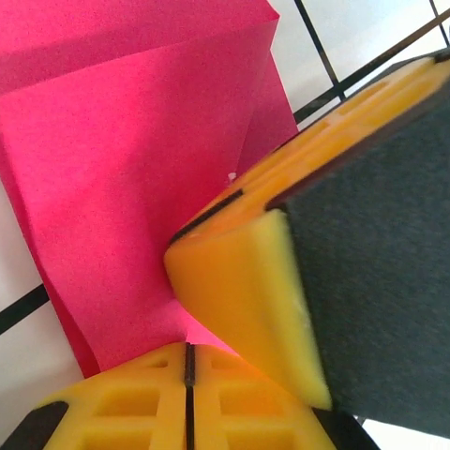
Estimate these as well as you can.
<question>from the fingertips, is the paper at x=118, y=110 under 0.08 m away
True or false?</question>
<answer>True.</answer>
